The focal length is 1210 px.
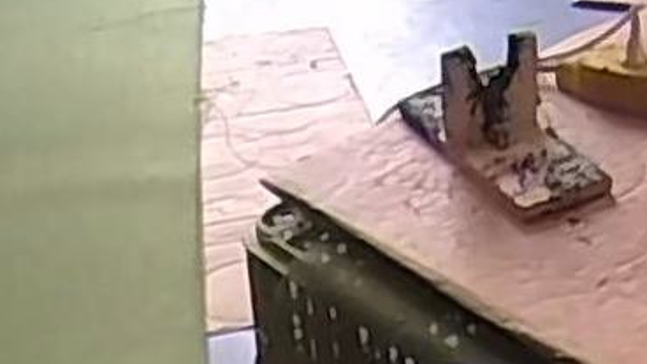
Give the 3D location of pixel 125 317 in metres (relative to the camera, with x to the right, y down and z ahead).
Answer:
(-0.214, 0.149, 1.355)

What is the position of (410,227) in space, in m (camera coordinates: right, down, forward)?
(0.063, 0.033, 0.875)

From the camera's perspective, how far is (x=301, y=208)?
36.72 inches

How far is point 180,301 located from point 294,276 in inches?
20.20

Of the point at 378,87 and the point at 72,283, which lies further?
the point at 378,87

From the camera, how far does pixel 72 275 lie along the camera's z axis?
1418 mm

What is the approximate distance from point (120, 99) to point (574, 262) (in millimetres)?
1046

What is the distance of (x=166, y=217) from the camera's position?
153.0 centimetres

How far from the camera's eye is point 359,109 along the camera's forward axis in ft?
5.751

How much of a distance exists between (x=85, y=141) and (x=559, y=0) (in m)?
0.854

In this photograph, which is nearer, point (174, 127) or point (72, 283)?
point (72, 283)

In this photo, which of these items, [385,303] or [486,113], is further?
[486,113]

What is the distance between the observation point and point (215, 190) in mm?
1578

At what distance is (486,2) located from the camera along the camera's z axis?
2013mm

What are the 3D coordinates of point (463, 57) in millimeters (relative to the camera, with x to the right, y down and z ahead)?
(107, -95, 925)

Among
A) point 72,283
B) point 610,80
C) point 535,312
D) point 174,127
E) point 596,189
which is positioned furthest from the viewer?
point 174,127

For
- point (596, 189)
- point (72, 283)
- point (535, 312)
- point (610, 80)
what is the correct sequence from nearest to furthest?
point (535, 312) → point (596, 189) → point (610, 80) → point (72, 283)

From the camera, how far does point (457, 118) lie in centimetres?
92.8

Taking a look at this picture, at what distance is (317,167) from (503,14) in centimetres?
111.7

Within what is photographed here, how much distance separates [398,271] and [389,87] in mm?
1003

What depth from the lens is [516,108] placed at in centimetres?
95.7

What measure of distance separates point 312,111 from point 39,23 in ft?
1.653

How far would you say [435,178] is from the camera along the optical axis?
0.930 meters
